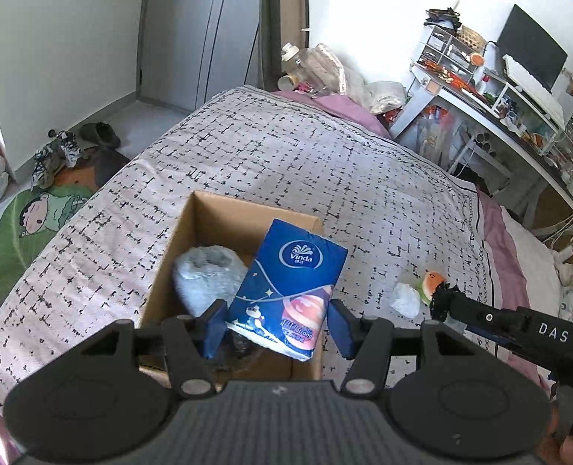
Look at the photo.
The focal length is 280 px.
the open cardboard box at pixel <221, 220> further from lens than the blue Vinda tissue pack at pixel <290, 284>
yes
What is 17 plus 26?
17 plus 26 is 43.
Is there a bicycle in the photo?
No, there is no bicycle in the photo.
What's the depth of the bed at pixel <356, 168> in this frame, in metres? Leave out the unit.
0.591
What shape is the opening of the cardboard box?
The opening of the box is rectangular.
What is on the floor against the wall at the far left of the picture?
There are some shoes on the floor there.
